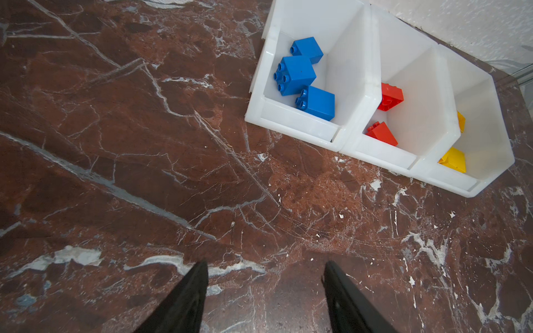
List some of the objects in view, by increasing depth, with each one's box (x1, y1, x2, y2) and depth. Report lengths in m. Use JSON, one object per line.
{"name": "blue toy block", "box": [273, 56, 316, 96], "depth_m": 0.230}
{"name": "blue toy block", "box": [295, 86, 335, 121], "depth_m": 0.232}
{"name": "white plastic bin", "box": [340, 6, 460, 176], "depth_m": 0.251}
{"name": "white plastic bin", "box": [245, 0, 381, 151], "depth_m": 0.266}
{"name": "blue toy block", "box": [290, 37, 323, 64], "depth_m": 0.273}
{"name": "red toy block", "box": [366, 122, 398, 146], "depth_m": 0.275}
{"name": "red toy block", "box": [378, 83, 404, 111], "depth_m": 0.281}
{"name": "white plastic bin", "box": [422, 45, 514, 197], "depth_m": 0.281}
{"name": "yellow toy block", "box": [439, 147, 466, 173], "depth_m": 0.289}

